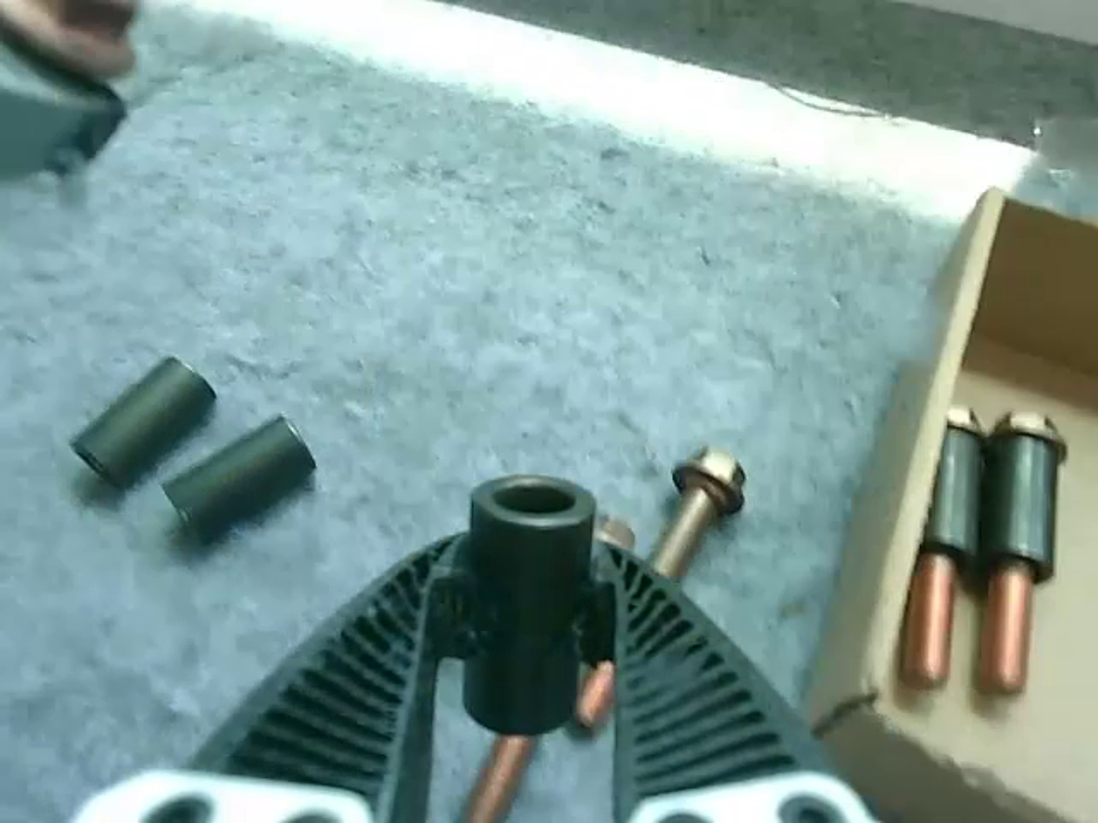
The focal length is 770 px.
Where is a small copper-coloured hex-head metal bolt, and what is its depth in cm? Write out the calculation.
Pixel: (1026, 450)
Opposite edges: (1010, 694), (1028, 414)
Span in pixels = sqrt((1028 - 1010)**2 + (694 - 414)**2) = 281 px
Real span ~ 7.4 cm
Distance from the camera = focal length * real span / span in pixels = 770 * 7.4 / 281 = 20.3 cm
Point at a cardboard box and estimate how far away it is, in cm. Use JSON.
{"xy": [947, 755], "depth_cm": 13.2}
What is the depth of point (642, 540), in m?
0.206
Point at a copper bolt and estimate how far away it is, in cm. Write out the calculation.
Pixel: (1007, 612)
Opposite edges: (1001, 695), (1011, 562)
Span in pixels = sqrt((1011 - 1001)**2 + (695 - 562)**2) = 133 px
Real span ~ 3.2 cm
Distance from the camera = focal length * real span / span in pixels = 770 * 3.2 / 133 = 18.5 cm
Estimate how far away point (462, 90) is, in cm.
32.3
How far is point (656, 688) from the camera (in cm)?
9.1
